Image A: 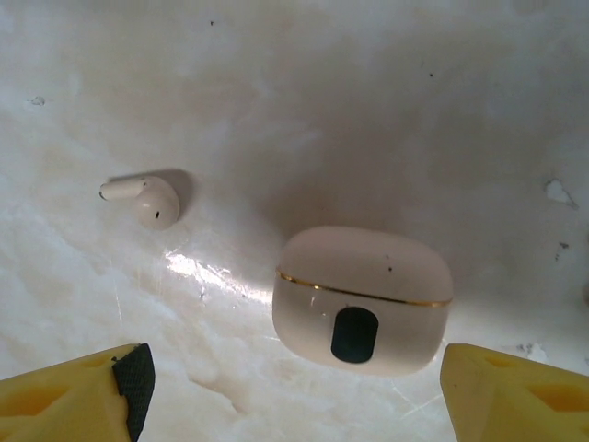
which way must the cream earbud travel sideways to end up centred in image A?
right
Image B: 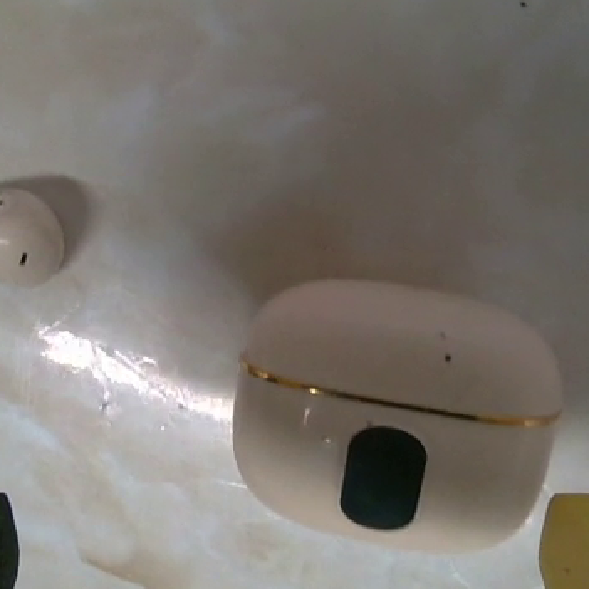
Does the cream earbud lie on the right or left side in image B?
left
